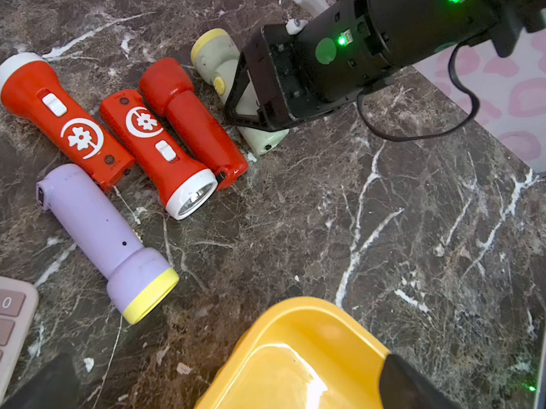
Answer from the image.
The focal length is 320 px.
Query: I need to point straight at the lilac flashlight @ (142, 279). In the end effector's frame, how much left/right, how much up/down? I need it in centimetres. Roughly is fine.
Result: Shift 6 cm to the left and 6 cm down.
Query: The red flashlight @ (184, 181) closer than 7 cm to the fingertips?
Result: No
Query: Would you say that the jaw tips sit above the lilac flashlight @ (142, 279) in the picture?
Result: No.
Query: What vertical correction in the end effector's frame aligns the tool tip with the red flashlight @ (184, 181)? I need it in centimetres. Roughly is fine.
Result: The up/down move of the end effector in its own frame that lines it up with the red flashlight @ (184, 181) is 2 cm down.
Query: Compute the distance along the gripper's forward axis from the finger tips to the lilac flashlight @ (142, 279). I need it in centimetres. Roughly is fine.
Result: That'd be 11 cm.
